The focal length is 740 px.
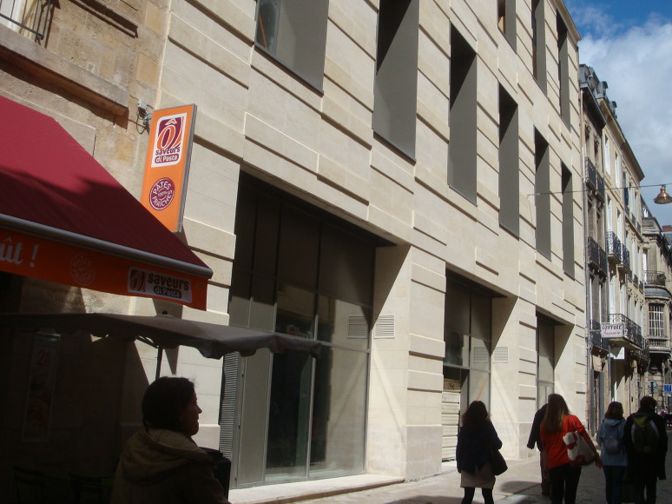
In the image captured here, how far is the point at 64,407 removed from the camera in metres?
7.41

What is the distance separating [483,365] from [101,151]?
12.9 metres

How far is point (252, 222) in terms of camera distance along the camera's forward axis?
1073cm

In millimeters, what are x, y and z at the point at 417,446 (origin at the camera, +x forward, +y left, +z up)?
(13512, -1478, -3515)

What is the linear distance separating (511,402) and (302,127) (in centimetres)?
1074

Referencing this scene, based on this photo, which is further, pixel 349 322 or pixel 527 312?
pixel 527 312

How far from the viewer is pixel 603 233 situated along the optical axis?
3571 centimetres

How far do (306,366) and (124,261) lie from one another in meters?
6.15

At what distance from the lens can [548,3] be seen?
24.5m

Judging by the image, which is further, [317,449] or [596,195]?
[596,195]

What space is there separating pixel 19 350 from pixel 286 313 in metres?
4.91

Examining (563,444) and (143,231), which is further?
(563,444)

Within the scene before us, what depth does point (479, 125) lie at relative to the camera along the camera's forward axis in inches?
690

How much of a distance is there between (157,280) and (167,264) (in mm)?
167

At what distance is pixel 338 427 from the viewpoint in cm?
1253

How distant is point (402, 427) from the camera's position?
518 inches

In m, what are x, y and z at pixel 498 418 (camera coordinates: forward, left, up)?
(18.96, -4.18, -4.26)

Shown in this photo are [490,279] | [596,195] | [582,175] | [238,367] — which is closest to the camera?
[238,367]

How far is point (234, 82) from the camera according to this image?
9876 millimetres

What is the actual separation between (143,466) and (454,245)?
13340 mm

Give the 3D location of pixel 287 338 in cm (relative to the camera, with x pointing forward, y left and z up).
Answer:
(747, 48, -86)

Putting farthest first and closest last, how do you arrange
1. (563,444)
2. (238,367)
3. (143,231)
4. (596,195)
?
(596,195) > (238,367) > (563,444) > (143,231)

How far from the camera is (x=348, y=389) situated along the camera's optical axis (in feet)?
42.2
